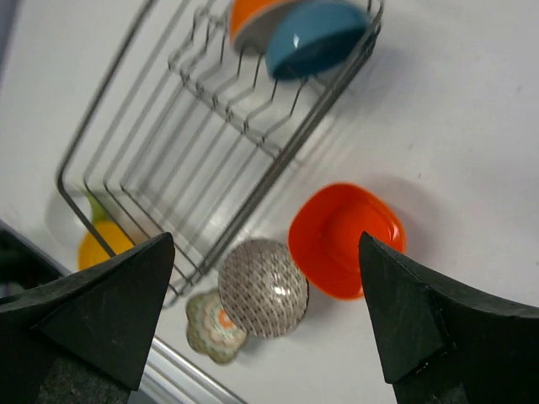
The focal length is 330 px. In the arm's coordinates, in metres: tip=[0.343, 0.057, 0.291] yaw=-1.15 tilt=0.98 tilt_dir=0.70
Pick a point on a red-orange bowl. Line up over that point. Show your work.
Red-orange bowl: pixel (326, 231)
Going straight down, the gripper lands at: (361, 226)
Offset right in the image ≈ -0.043 m
Offset up in the image ≈ -0.006 m
Image right, in the arm's axes = (cos(yaw), sin(yaw)) = (cos(-1.15), sin(-1.15)) = (0.408, -0.913)
Image up, in the arm's axes = (-sin(yaw), cos(yaw)) = (0.913, 0.408)
Move = offset right × image right + offset up × image up = -0.043 × (0.408, -0.913) + (-0.006) × (0.913, 0.408) = (-0.023, 0.037) m
New position = tip + move = (0.343, 0.057) + (-0.023, 0.037) = (0.320, 0.094) m
Distance to move = √((-0.023)² + 0.037²) = 0.044 m
Lined up to begin with (within 0.02 m)? 0.044 ≥ 0.02, so no
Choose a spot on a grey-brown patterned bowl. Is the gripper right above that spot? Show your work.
Grey-brown patterned bowl: pixel (263, 288)
Going straight down, the gripper lands at: (361, 226)
Offset right in the image ≈ -0.128 m
Offset up in the image ≈ -0.083 m
Image right, in the arm's axes = (cos(yaw), sin(yaw)) = (cos(-1.15), sin(-1.15)) = (0.408, -0.913)
Image up, in the arm's axes = (-sin(yaw), cos(yaw)) = (0.913, 0.408)
Move = offset right × image right + offset up × image up = -0.128 × (0.408, -0.913) + (-0.083) × (0.913, 0.408) = (-0.128, 0.083) m
New position = tip + move = (0.343, 0.057) + (-0.128, 0.083) = (0.215, 0.140) m
Distance to move = √((-0.128)² + 0.083²) = 0.153 m
Lined up (within 0.02 m)? 0.153 ≥ 0.02, so no
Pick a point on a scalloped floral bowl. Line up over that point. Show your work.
Scalloped floral bowl: pixel (214, 337)
Going straight down, the gripper lands at: (361, 226)
Offset right in the image ≈ -0.204 m
Offset up in the image ≈ -0.158 m
Image right, in the arm's axes = (cos(yaw), sin(yaw)) = (cos(-1.15), sin(-1.15)) = (0.408, -0.913)
Image up, in the arm's axes = (-sin(yaw), cos(yaw)) = (0.913, 0.408)
Move = offset right × image right + offset up × image up = -0.204 × (0.408, -0.913) + (-0.158) × (0.913, 0.408) = (-0.227, 0.122) m
New position = tip + move = (0.343, 0.057) + (-0.227, 0.122) = (0.116, 0.179) m
Distance to move = √((-0.227)² + 0.122²) = 0.258 m
Lined up to begin with (within 0.02 m)? 0.258 ≥ 0.02, so no
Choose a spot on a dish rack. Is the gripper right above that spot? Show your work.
Dish rack: pixel (188, 134)
Going straight down, the gripper lands at: (361, 226)
Offset right in the image ≈ -0.250 m
Offset up in the image ≈ 0.136 m
Image right, in the arm's axes = (cos(yaw), sin(yaw)) = (cos(-1.15), sin(-1.15)) = (0.408, -0.913)
Image up, in the arm's axes = (-sin(yaw), cos(yaw)) = (0.913, 0.408)
Move = offset right × image right + offset up × image up = -0.250 × (0.408, -0.913) + 0.136 × (0.913, 0.408) = (0.022, 0.284) m
New position = tip + move = (0.343, 0.057) + (0.022, 0.284) = (0.365, 0.341) m
Distance to move = √(0.022² + 0.284²) = 0.285 m
Lined up (within 0.02 m)? 0.285 ≥ 0.02, so no
